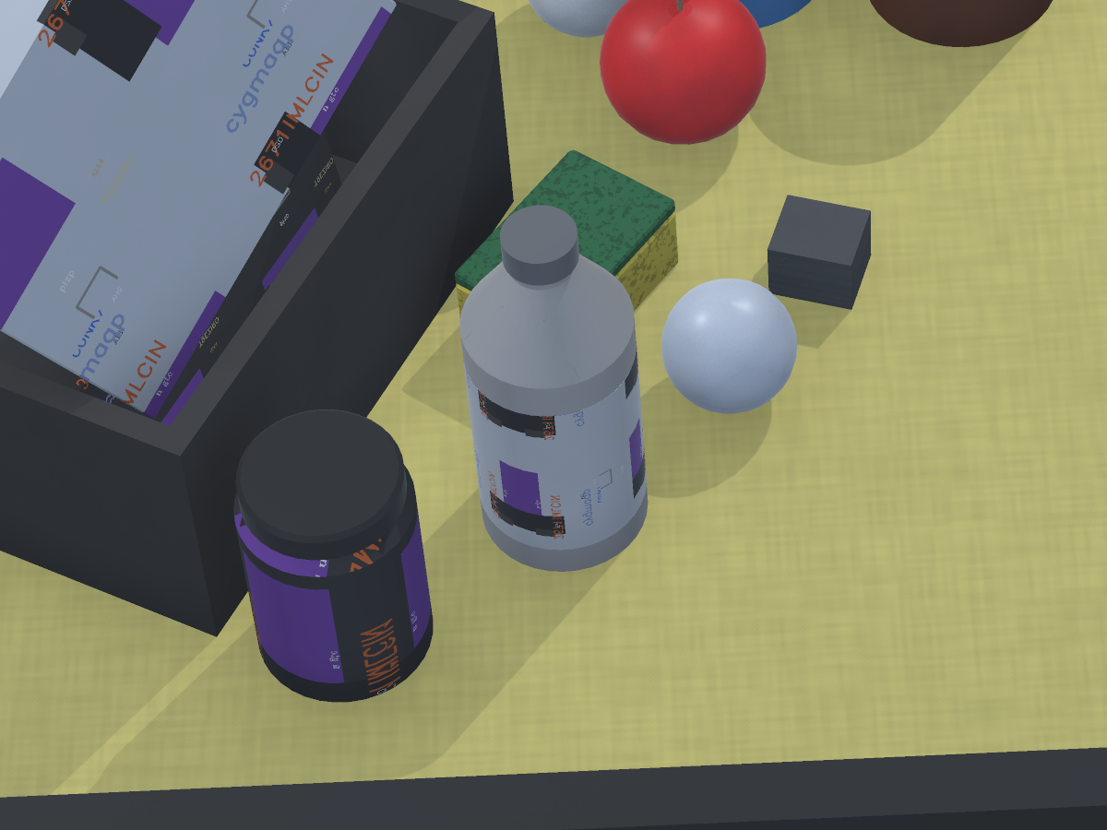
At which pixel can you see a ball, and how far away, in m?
(729,346), 1.866 m

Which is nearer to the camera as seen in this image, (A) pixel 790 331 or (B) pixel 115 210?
(B) pixel 115 210

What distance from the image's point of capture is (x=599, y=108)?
2021mm

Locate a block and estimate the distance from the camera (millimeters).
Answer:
(819, 252), 1922 millimeters

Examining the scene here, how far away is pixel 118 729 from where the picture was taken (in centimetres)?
182.6

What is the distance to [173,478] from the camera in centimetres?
177.3

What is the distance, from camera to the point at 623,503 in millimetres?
1843

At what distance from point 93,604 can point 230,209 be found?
0.186 m

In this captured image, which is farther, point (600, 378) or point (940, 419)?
point (940, 419)

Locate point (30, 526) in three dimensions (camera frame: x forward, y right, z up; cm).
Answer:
(185.8, -21.4, -4.6)

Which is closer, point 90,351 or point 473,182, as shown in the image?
point 90,351

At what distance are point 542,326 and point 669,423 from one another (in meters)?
0.160

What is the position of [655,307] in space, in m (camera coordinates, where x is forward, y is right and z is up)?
(1.947, 0.044, 0.046)

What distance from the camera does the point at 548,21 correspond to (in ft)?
6.654

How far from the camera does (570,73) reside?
2035mm

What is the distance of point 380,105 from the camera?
1.964 m

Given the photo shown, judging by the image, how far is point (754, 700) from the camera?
5.956 feet

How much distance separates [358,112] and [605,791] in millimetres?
718

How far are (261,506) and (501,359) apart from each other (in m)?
0.110
